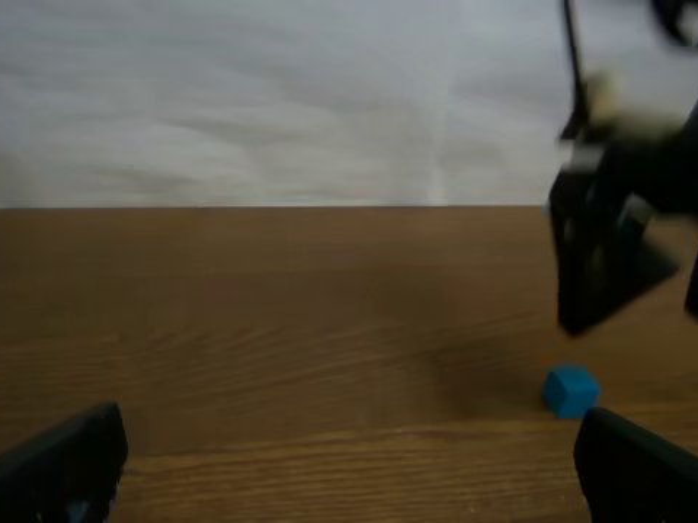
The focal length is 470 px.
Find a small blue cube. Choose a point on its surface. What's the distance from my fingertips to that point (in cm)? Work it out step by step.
Where the fingertips would meet: at (345, 436), depth ≈ 9.6 cm
Small blue cube: at (573, 390), depth ≈ 33.0 cm
Forward = object depth − fingertip depth = 33.0 − 9.6 = 23.4 cm
Right of the fingertips ≈ 16.1 cm
Down from the fingertips ≈ 5.4 cm
Distance = √(forward² + right² + down²) = √(23.4² + 16.1² + 5.4²) = 28.9 cm
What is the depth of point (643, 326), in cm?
45.2
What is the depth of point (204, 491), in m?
0.273
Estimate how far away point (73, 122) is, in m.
0.544
